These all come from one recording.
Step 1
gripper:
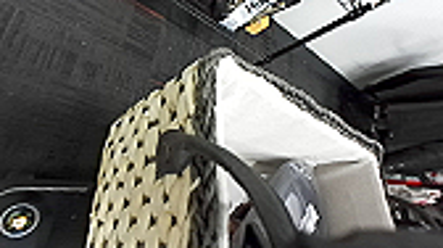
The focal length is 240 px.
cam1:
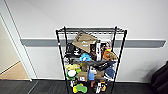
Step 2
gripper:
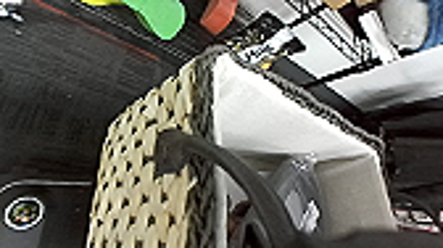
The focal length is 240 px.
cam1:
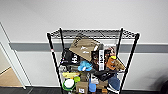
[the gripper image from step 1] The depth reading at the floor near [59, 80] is 72.4 centimeters.
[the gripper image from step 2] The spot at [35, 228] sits 41.6 centimeters from the camera.
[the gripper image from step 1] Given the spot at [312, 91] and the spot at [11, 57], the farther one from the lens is the spot at [312, 91].
